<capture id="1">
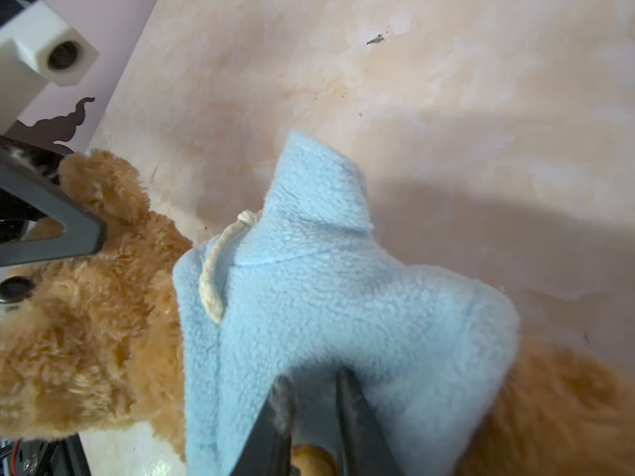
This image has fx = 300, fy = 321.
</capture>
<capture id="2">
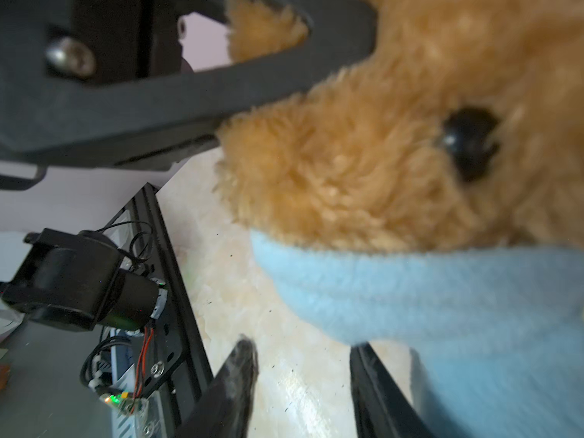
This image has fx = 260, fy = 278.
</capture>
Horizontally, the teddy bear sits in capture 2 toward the right.
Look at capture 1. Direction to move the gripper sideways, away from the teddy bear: right.
